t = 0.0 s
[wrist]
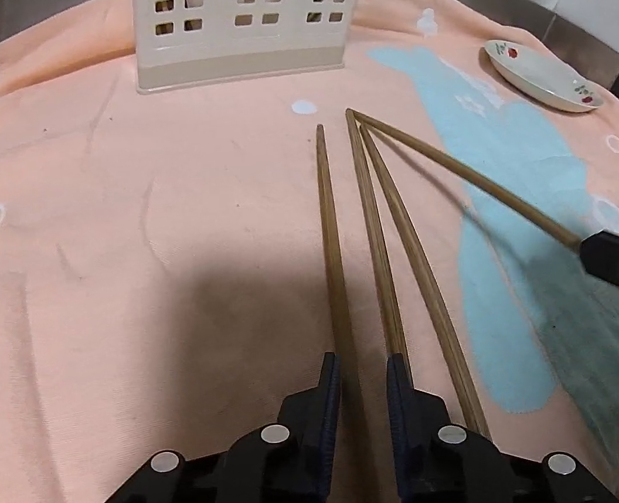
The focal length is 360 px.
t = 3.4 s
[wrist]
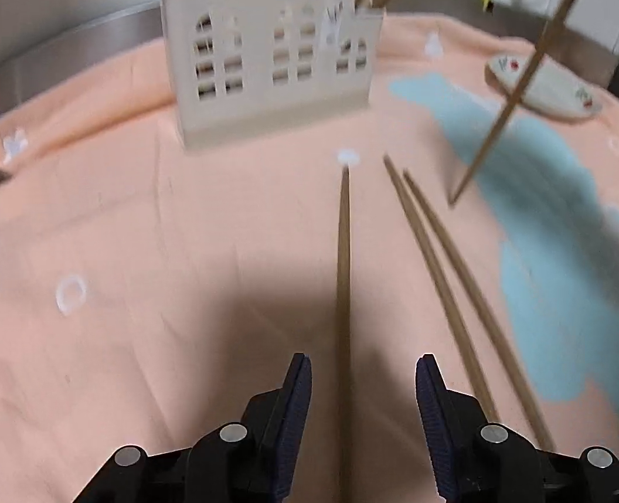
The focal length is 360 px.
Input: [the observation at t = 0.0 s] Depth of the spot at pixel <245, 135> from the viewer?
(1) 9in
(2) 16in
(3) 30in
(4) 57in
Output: 1
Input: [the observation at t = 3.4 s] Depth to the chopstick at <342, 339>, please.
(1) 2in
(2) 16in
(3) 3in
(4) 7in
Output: 4
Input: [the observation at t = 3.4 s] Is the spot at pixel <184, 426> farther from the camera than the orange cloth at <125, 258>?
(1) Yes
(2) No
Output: 2
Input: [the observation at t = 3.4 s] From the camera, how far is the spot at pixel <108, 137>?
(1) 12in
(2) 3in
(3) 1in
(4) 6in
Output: 1
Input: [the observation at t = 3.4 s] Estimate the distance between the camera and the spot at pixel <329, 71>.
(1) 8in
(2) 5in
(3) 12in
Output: 3
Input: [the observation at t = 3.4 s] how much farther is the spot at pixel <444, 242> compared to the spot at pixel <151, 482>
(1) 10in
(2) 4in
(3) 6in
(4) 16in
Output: 3
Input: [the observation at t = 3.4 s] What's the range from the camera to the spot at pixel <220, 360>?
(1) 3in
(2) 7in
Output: 2
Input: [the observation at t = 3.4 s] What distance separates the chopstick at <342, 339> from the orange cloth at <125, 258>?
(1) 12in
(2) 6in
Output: 2
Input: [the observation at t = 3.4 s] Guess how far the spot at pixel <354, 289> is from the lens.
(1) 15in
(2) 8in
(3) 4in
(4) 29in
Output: 2
